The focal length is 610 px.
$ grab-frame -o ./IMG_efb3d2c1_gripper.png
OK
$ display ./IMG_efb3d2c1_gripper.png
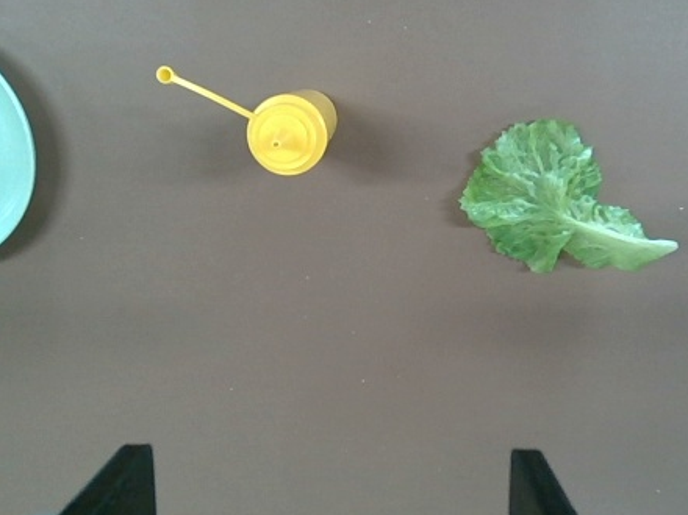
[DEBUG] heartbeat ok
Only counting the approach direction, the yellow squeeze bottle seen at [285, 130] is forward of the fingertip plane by nineteen centimetres.
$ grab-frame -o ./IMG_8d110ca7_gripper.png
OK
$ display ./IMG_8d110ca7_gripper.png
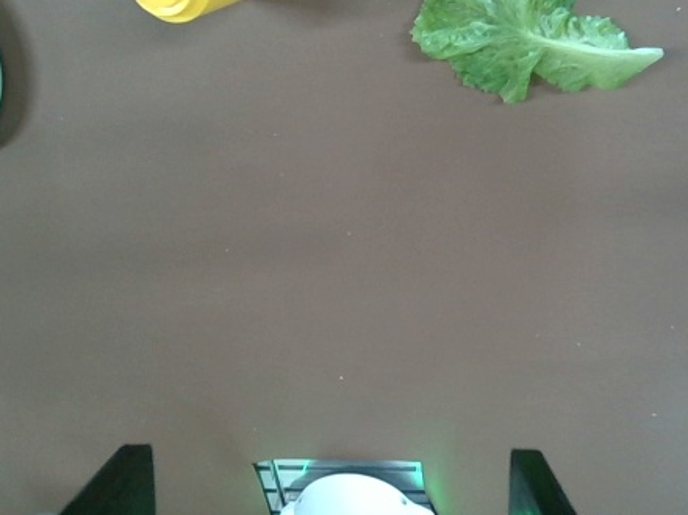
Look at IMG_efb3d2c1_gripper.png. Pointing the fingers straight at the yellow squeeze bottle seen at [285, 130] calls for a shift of four centimetres left and ten centimetres up.
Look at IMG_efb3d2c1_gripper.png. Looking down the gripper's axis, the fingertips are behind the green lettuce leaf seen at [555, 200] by thirty-three centimetres.
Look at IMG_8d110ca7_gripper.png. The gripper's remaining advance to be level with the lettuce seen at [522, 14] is twenty-nine centimetres.
